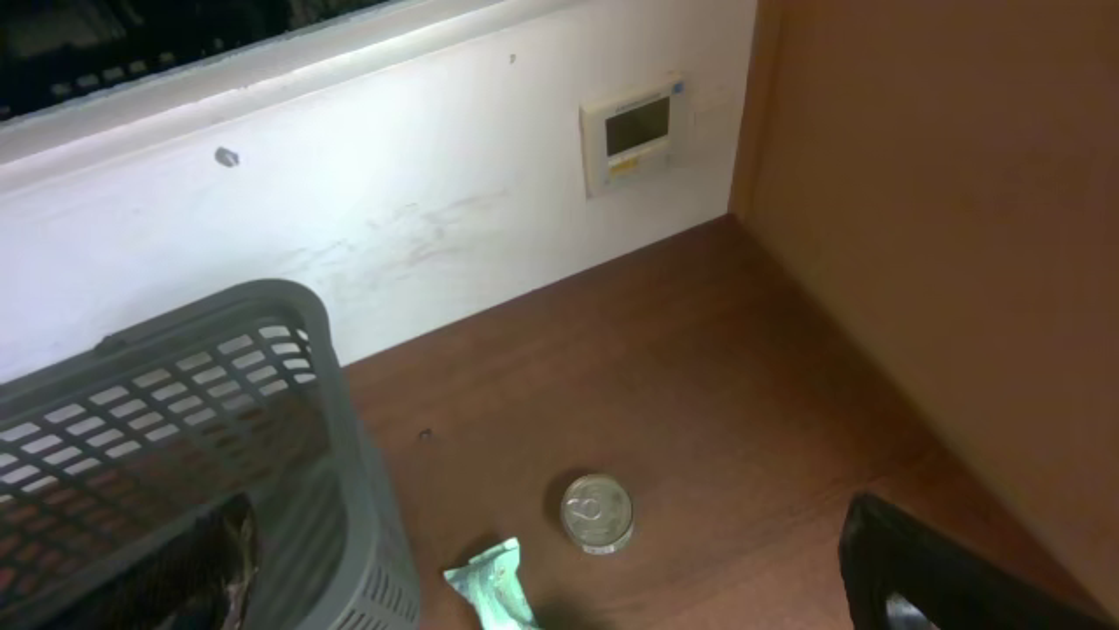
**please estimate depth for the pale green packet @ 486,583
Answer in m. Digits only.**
0.53

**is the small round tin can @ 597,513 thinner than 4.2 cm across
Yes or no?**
no

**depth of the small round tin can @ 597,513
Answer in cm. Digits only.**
58

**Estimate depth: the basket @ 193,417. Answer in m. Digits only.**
0.53

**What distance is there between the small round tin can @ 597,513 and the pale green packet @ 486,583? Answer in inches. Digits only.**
5

